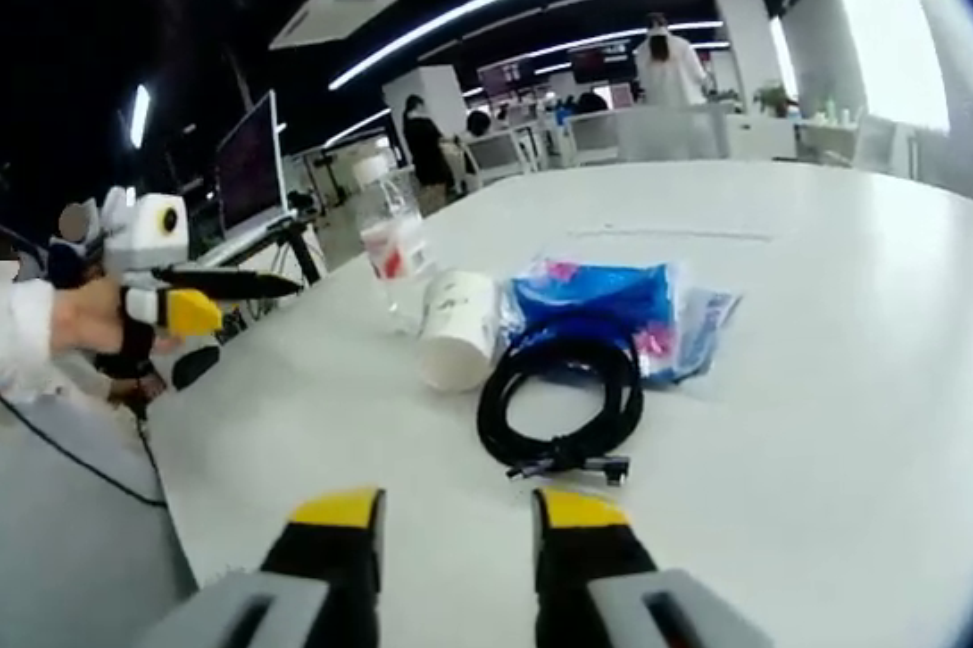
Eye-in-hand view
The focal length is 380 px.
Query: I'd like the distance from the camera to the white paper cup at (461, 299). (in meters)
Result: 0.276 m.
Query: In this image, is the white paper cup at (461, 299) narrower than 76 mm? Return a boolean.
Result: true
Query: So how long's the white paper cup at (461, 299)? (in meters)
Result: It measures roughly 0.095 m.
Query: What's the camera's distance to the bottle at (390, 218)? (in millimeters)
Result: The bottle at (390, 218) sits about 324 mm away.
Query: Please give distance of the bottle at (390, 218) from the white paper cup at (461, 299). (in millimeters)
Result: roughly 110 mm
